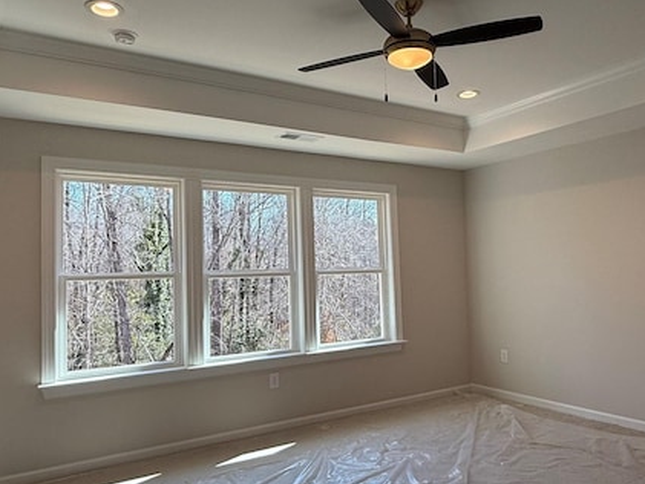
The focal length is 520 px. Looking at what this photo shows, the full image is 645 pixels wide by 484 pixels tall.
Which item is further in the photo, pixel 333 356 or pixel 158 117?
pixel 333 356

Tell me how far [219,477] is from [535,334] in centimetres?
316

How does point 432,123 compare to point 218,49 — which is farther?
point 432,123

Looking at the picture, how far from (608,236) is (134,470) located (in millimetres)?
4072

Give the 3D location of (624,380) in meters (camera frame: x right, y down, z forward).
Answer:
(2.46, 1.13, 4.19)

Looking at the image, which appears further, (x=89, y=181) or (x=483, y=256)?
(x=483, y=256)

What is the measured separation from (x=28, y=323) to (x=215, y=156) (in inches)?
71.1

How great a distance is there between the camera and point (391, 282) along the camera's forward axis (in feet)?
17.1

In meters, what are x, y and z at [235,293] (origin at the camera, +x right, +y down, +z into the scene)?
(-0.72, 0.43, 4.40)

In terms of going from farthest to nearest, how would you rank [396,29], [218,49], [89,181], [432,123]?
[432,123]
[89,181]
[218,49]
[396,29]

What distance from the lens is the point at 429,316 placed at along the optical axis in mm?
5387

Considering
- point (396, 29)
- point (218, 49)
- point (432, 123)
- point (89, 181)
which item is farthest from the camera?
point (432, 123)

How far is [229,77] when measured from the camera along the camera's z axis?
3.64 m

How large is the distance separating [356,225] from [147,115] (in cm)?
227

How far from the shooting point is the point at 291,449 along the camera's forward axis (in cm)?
387

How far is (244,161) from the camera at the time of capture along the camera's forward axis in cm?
443

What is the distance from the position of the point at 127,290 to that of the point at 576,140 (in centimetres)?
387

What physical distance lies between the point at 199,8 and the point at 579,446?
376cm

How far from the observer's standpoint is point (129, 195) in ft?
13.2

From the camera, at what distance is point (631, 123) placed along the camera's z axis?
3963mm

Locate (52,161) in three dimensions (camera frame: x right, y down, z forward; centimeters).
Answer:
(-185, -55, 368)

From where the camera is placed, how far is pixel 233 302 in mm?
4391

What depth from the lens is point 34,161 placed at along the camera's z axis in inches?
143
